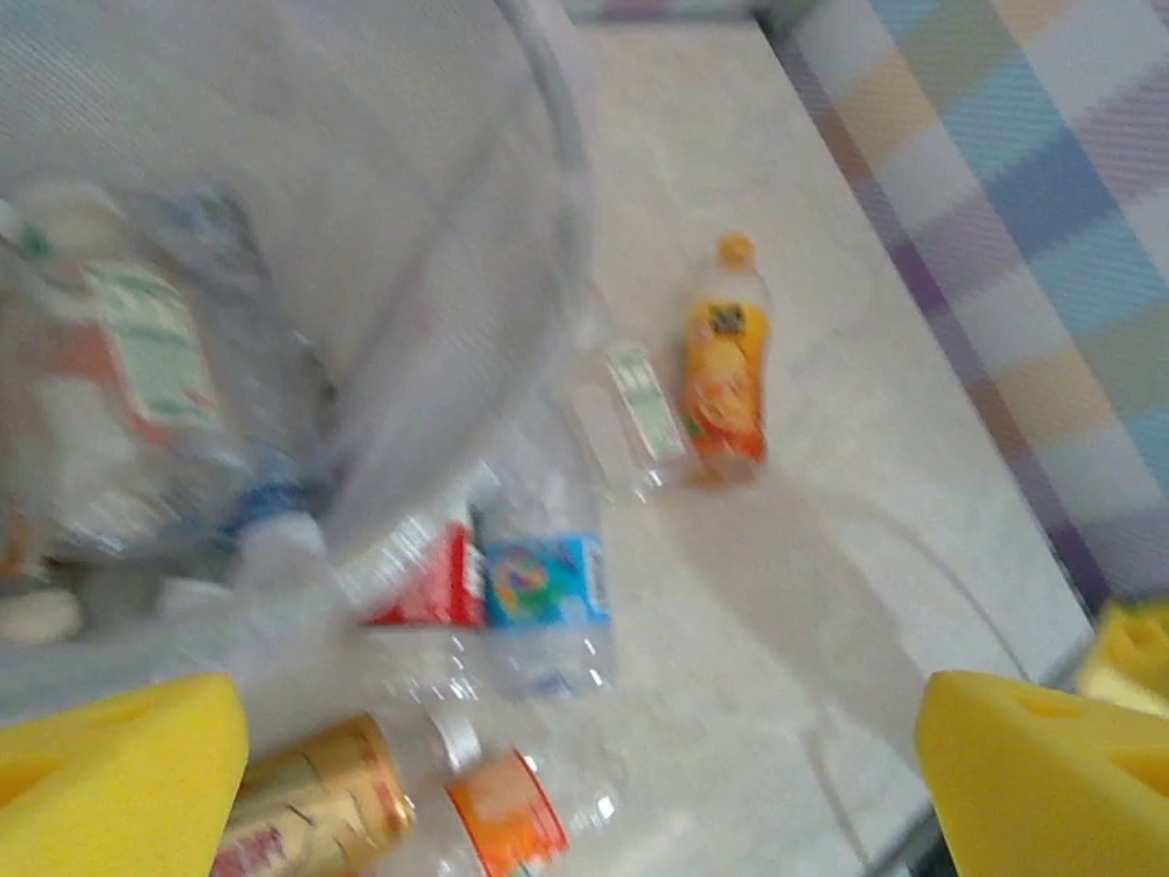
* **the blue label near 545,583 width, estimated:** 2.5 inches.
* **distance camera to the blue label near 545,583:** 15.1 inches.
